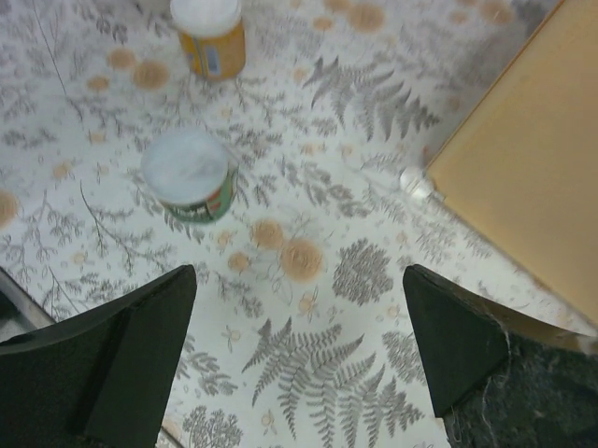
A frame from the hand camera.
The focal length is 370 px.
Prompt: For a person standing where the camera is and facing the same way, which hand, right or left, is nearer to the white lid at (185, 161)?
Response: left

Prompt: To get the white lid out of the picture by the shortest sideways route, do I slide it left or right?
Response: left

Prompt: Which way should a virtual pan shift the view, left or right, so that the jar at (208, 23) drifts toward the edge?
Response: right

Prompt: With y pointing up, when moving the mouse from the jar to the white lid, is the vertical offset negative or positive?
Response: negative

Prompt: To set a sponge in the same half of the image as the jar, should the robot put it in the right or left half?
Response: left

